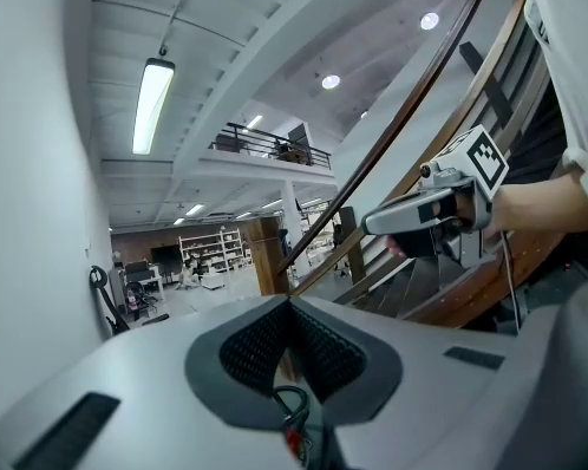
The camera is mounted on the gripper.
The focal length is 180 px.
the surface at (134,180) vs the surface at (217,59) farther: The surface at (134,180).
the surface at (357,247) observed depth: 2.30 m.
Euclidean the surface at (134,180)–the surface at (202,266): 3.69 m.
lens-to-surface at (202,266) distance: 5.63 m.
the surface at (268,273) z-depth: 1.19 m.
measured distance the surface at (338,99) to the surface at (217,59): 5.88 m.
